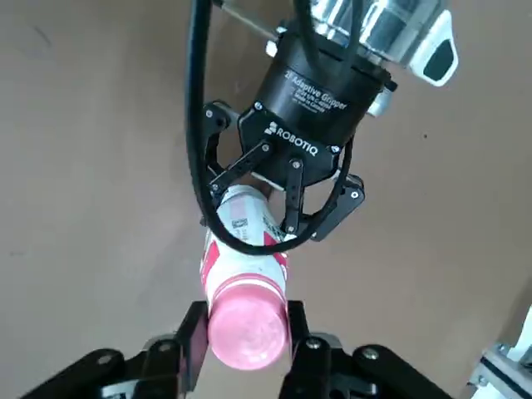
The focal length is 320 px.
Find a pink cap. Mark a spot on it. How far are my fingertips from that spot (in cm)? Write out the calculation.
Where the fingertips would meet: at (249, 313), depth: about 15.6 cm
Pink cap: at (248, 332), depth: about 13.5 cm
Ahead = object depth - fingertip depth = 13.5 - 15.6 = -2.1 cm
Right of the fingertips: about 0.1 cm
Down from the fingertips: about 0.1 cm
Straight-line distance = sqrt(ahead^2 + right^2 + down^2) = sqrt((-2.1)^2 + 0.1^2 + 0.1^2) = 2.1 cm
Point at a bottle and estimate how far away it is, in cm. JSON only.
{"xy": [244, 286], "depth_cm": 14.2}
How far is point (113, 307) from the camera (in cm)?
34.7
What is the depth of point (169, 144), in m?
0.320
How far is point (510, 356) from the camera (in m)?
0.467
